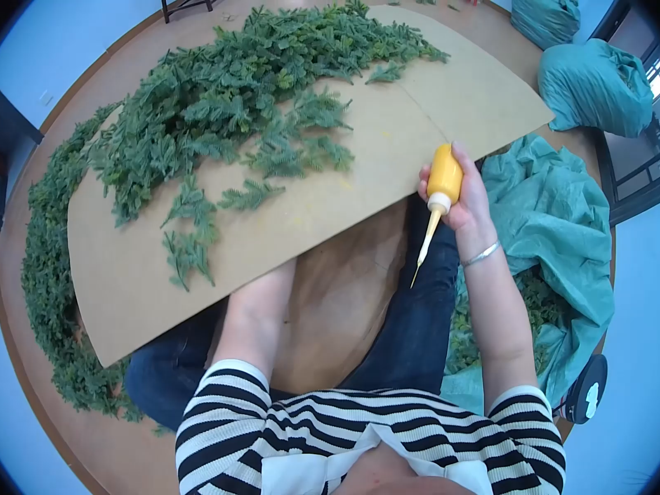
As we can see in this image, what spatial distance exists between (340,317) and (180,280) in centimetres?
37.0

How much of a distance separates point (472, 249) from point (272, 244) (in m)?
0.27

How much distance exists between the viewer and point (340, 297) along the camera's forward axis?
58.5 centimetres

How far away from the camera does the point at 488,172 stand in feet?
1.96

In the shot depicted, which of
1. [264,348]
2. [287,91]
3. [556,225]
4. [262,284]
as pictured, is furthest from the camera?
[556,225]

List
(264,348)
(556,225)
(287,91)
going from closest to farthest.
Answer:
(264,348), (287,91), (556,225)

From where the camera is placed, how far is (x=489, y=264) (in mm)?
276

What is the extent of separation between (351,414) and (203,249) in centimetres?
27.7

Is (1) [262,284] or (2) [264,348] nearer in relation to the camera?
(2) [264,348]

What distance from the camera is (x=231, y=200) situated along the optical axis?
0.32 m

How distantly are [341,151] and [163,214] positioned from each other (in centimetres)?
29.9

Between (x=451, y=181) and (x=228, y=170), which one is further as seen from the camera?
(x=228, y=170)

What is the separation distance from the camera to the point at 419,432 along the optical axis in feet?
0.66

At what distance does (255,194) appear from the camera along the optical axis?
324mm

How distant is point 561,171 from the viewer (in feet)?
1.56

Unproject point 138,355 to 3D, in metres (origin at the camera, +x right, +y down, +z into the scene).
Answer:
(-0.322, 0.179, 0.306)

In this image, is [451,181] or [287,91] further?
[287,91]

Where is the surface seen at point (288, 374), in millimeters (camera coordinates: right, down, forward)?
(-97, 295, 535)

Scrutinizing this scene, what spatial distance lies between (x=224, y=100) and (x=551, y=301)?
874mm

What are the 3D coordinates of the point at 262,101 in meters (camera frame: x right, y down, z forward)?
(-0.102, -0.223, 0.330)

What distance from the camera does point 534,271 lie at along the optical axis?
1.783 feet

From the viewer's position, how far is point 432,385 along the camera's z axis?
1.361 feet

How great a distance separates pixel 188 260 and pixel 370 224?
0.44 metres
